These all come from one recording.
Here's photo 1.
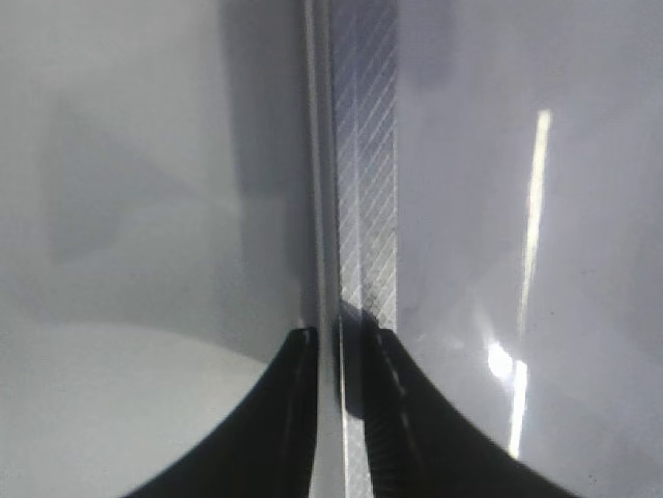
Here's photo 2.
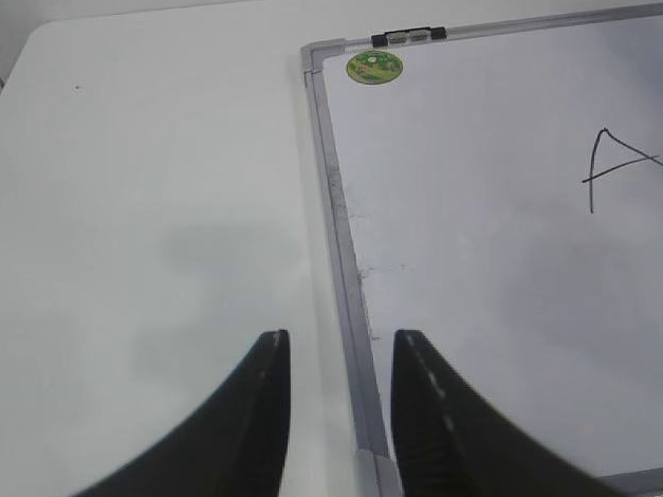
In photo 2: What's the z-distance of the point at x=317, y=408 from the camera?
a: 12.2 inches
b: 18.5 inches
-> a
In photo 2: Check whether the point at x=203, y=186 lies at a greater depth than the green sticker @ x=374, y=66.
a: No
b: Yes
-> a
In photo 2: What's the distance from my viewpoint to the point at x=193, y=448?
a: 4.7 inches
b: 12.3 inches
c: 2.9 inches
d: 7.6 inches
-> c
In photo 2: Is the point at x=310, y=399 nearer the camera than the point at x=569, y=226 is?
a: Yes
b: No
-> a
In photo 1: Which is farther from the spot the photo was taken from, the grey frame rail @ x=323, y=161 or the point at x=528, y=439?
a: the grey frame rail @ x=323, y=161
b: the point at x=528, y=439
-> b
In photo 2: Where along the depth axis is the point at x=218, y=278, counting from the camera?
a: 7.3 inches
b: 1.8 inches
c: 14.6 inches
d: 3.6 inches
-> c
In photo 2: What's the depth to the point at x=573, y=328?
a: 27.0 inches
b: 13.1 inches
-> b
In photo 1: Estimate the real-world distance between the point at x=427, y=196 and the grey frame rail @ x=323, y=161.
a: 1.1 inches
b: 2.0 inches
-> a
